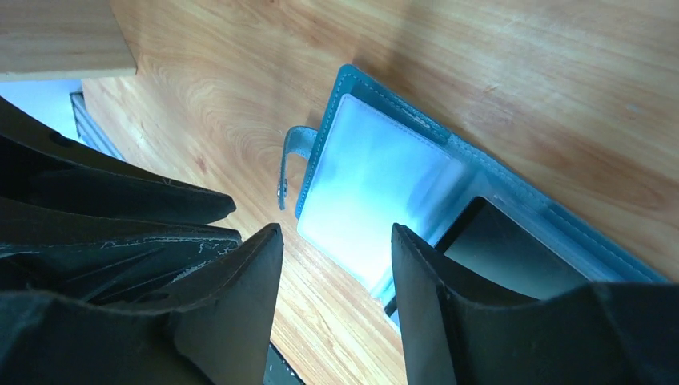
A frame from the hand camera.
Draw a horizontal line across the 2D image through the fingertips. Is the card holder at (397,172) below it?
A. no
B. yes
A. no

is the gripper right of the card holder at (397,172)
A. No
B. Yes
A. No

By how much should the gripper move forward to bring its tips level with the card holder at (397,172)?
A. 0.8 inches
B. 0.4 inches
A. 0.8 inches

